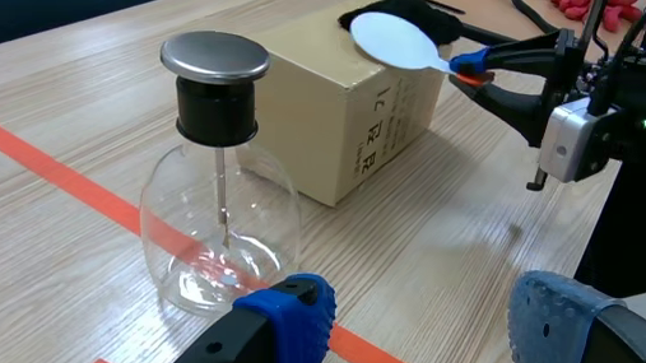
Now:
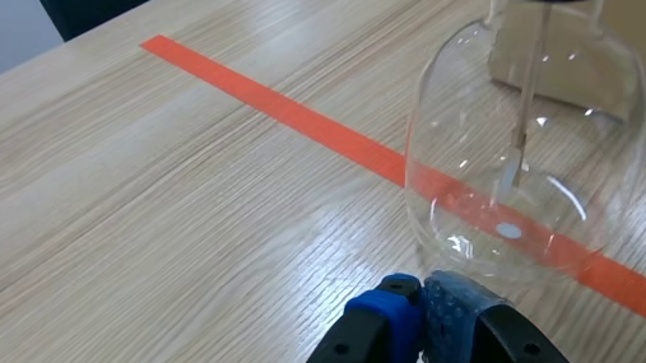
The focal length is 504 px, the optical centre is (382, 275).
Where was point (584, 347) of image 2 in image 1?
hidden
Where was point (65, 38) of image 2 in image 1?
out of view
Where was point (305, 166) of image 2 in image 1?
[77, 225]
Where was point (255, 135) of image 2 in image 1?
[35, 197]
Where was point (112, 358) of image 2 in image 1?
out of view
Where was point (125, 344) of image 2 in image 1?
out of view
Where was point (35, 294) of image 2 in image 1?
out of view
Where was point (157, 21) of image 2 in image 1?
out of view
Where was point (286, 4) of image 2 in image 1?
[80, 85]
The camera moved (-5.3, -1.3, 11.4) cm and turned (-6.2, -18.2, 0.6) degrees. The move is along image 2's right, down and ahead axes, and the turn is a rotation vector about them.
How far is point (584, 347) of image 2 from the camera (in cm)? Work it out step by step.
Match in image 1: hidden, so can't triangulate
Depth ≈ 20.0 cm
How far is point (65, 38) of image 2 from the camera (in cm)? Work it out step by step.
Match in image 1: out of view, so can't triangulate
Depth ≈ 43.5 cm
